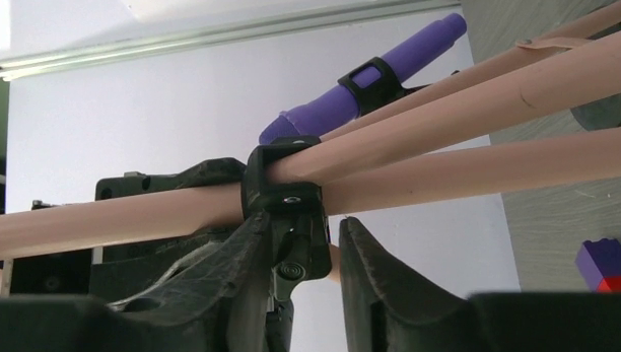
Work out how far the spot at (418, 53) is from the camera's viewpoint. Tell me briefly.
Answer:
Close to 40.8 centimeters.
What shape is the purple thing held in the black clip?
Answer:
Long and roughly cylindrical
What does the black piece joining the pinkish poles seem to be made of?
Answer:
Plastic
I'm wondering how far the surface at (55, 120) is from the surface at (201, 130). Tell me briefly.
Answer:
30.7 centimeters
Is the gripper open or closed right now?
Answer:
Slightly open
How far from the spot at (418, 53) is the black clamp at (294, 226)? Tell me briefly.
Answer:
My estimate is 30.8 centimeters.
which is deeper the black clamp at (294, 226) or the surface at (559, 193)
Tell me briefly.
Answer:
The surface at (559, 193) is the farther one.
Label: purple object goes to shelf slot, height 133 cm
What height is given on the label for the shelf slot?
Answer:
133 cm
